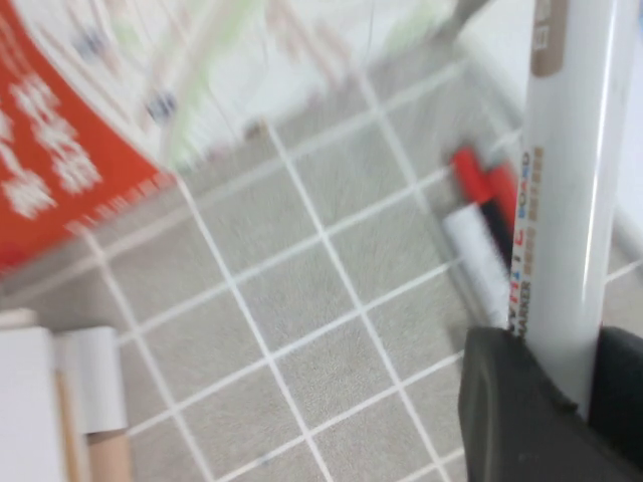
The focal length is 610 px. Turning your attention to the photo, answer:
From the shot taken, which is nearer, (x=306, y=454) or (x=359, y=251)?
(x=306, y=454)

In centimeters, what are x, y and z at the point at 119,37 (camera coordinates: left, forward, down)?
(8.7, 27.2, -9.4)

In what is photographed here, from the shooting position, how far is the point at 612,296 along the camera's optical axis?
28.7 centimetres

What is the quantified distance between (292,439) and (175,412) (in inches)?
9.76

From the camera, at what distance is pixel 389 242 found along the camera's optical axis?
28.8cm

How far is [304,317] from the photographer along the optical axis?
28.7cm

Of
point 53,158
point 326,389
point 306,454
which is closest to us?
point 306,454

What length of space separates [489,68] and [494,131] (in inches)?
1.13

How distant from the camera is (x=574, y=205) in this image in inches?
3.83

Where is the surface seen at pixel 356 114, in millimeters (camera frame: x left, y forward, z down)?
(-19, 289, -64)

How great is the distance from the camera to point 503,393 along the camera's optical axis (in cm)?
8.9

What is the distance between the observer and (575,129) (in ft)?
0.31

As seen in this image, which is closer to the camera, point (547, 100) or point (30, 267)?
point (547, 100)

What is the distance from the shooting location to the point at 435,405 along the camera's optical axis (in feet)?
0.93

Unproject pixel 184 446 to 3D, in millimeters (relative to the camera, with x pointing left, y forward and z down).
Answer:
(61, 283, 91)

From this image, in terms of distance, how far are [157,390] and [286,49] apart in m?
0.17

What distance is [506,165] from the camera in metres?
0.29

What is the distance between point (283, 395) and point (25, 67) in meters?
0.19

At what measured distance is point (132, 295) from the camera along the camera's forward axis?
286mm

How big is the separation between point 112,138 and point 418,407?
0.19 m

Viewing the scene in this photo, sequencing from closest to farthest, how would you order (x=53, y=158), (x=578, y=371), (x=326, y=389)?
1. (x=326, y=389)
2. (x=578, y=371)
3. (x=53, y=158)

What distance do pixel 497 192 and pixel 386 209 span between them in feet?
0.17

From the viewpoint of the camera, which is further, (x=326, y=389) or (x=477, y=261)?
(x=477, y=261)
